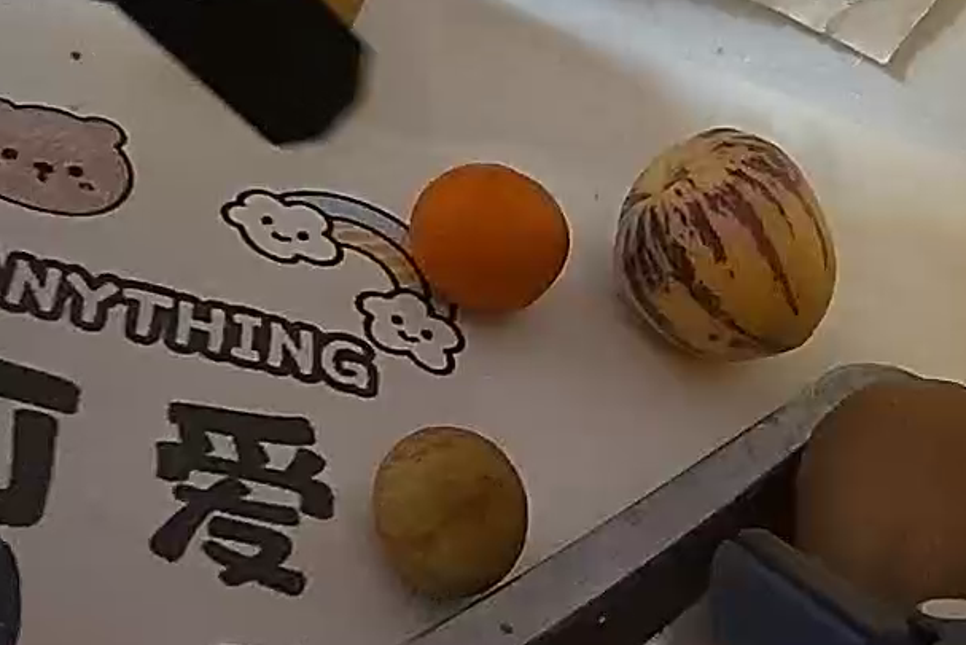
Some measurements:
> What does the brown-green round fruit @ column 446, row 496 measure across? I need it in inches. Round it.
~1 in
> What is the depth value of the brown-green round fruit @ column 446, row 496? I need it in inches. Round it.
~8 in
